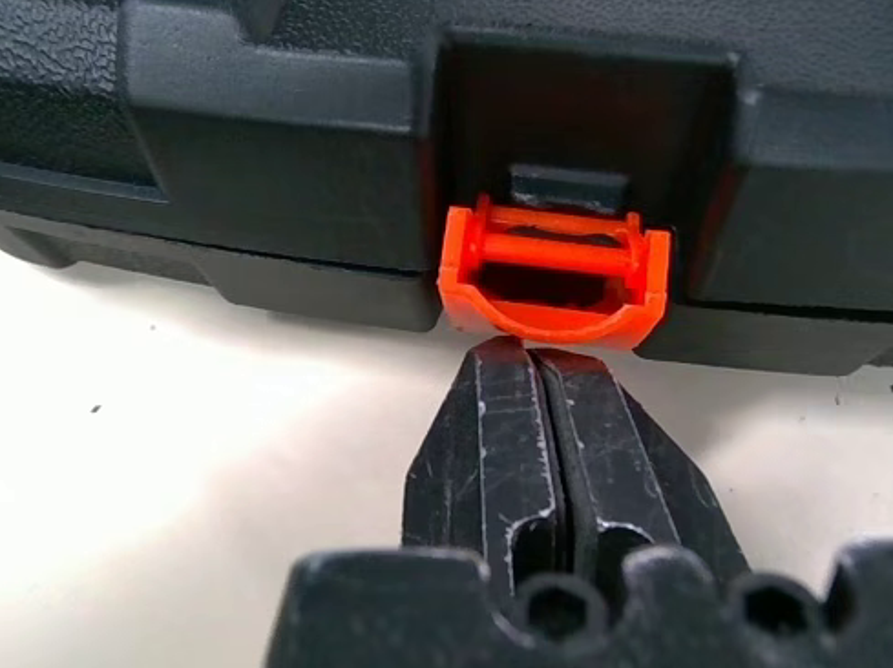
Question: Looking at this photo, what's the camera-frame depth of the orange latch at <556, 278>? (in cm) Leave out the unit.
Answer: 8.2

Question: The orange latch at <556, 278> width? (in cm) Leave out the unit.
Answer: 1.4

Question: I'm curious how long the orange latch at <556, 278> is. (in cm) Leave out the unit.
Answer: 2.4

